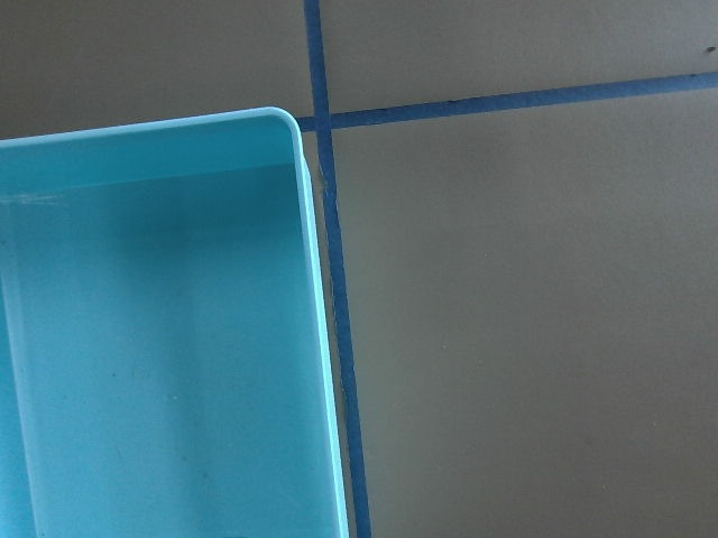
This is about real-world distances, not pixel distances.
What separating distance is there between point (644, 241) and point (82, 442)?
414 mm

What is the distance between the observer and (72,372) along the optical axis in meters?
0.364

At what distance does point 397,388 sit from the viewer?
0.361 meters

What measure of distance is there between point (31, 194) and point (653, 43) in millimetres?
432

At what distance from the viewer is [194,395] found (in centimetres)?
36.3

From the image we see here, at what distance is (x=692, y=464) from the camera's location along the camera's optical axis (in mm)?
358

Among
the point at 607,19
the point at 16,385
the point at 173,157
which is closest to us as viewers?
the point at 173,157

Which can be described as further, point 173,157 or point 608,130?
point 608,130

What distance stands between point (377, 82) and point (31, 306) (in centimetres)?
28.6

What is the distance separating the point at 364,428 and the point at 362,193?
0.538 feet

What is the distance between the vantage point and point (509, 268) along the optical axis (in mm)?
354

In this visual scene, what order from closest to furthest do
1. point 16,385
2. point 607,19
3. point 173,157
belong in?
point 173,157
point 607,19
point 16,385

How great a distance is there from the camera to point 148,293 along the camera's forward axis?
36.0 centimetres

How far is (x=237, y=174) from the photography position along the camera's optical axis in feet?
1.162

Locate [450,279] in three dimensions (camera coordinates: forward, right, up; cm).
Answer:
(35.6, 6.2, -0.8)

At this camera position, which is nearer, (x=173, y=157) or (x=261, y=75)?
(x=173, y=157)

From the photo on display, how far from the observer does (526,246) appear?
35.3 centimetres

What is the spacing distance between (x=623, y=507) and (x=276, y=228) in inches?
12.18

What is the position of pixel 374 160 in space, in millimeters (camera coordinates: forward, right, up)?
(353, 9, 73)

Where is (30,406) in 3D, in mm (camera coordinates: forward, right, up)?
(367, -234, -99)

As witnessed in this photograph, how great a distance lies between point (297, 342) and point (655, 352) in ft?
0.805

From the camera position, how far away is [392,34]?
0.347 metres

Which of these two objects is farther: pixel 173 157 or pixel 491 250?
pixel 491 250
